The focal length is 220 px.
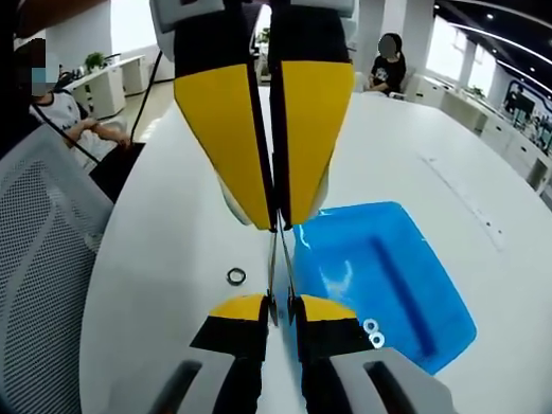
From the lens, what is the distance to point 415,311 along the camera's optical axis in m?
0.172

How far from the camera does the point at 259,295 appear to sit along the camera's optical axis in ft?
0.331

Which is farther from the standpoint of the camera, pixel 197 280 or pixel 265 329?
pixel 197 280

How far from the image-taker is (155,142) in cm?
38.4

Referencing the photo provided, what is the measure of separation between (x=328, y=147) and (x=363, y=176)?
305mm

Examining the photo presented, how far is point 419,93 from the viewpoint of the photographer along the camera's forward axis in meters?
2.651

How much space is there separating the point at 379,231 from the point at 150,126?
8.597 feet

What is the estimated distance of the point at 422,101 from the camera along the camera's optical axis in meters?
2.555

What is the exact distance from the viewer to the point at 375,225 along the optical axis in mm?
229

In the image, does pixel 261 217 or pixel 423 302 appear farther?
pixel 423 302

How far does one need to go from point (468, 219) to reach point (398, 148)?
219mm

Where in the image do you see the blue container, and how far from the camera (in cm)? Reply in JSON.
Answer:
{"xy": [410, 255], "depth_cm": 19.2}

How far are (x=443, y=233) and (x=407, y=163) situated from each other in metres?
0.179

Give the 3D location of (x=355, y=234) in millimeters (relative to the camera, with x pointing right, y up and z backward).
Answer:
(85, -30, -231)

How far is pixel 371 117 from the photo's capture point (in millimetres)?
550

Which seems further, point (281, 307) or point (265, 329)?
point (281, 307)

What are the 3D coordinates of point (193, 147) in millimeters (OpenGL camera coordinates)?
(-147, 104, -370)

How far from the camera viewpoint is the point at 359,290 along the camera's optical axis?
0.196m
